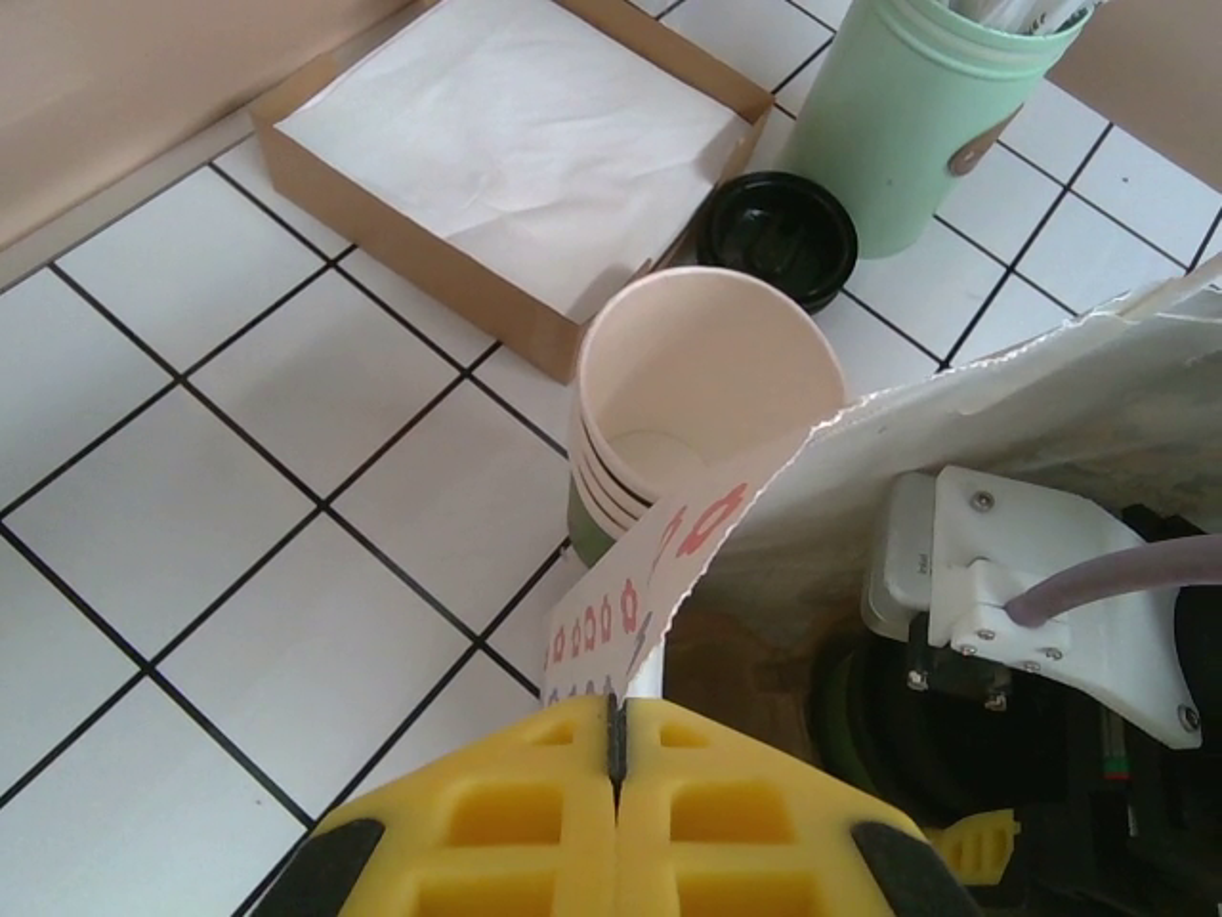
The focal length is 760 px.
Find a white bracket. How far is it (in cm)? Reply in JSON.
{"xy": [1007, 533], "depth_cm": 17.8}
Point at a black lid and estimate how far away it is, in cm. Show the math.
Position in the image: (774, 228)
Edge pixels: (707, 200), (852, 265)
Apparent size = √((852 - 707)² + (265 - 200)²) = 159 px
Real size ≈ 9.1 cm
Depth = focal length × real size / apparent size = 760 × 9.1 / 159 = 43.5 cm
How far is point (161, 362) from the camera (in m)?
0.376
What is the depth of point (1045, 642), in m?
0.162
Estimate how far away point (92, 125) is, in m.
0.399
